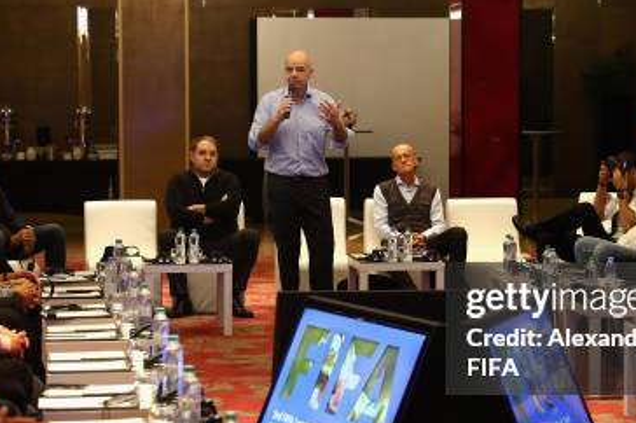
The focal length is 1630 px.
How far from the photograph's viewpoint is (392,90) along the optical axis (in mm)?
18111

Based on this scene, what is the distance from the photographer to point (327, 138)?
10.3 metres

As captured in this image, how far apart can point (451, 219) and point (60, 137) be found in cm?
898

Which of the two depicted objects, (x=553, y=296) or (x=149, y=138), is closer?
(x=553, y=296)

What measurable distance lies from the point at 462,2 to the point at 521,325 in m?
7.19

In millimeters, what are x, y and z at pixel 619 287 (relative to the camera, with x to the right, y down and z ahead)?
(1553, 392, 8370)

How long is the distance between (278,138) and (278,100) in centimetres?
32

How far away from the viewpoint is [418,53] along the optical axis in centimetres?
1820

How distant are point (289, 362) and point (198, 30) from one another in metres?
13.9

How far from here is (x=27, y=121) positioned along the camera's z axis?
19.3 metres

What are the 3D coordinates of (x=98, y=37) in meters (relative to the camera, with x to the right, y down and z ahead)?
(-2.59, -2.05, 19.29)

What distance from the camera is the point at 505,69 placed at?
42.4 feet

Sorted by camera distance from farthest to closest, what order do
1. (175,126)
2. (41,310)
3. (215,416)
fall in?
1. (175,126)
2. (41,310)
3. (215,416)

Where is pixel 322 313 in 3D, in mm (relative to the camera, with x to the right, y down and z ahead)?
(16, 362, 5771)

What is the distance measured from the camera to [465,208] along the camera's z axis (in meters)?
11.3

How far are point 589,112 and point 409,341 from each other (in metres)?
14.6

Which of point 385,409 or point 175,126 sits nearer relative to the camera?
point 385,409

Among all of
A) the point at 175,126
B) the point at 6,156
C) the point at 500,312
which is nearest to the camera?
the point at 500,312

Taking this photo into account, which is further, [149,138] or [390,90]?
[390,90]

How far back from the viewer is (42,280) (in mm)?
8710

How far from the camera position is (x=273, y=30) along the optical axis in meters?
17.8

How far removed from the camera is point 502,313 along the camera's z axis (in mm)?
5910

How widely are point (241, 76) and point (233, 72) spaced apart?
0.38 feet
